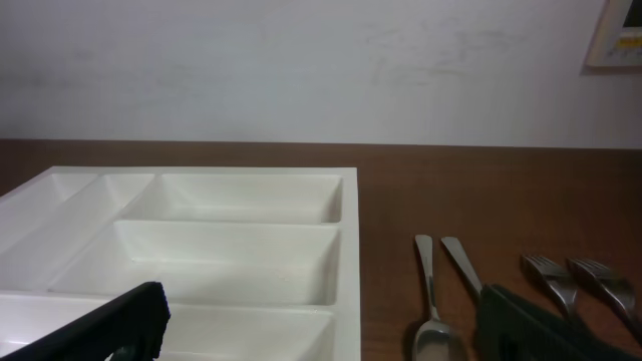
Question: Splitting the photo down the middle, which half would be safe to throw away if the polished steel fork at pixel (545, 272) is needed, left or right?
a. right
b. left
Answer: b

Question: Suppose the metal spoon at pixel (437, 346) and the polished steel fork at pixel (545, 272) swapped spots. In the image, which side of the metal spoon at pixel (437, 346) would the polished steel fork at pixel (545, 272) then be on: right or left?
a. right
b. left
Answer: b

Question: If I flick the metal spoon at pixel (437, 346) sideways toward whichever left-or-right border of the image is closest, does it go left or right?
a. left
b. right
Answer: b

